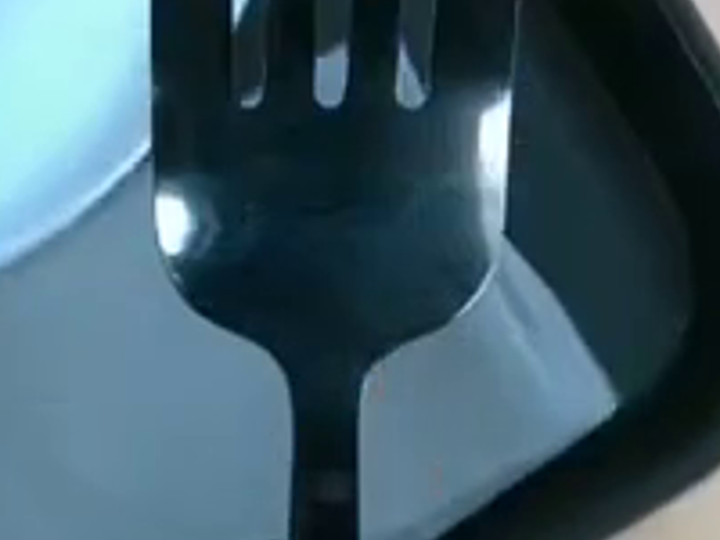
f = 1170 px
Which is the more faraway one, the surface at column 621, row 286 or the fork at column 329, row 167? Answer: Probably the surface at column 621, row 286.
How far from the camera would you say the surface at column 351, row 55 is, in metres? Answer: I'd estimate 0.113 metres.
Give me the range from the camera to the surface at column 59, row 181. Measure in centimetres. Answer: I'd estimate 29.1 centimetres.
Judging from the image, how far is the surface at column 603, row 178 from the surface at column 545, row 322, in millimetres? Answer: 42 millimetres or so.
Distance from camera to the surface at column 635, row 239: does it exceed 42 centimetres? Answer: no
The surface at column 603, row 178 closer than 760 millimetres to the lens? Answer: yes
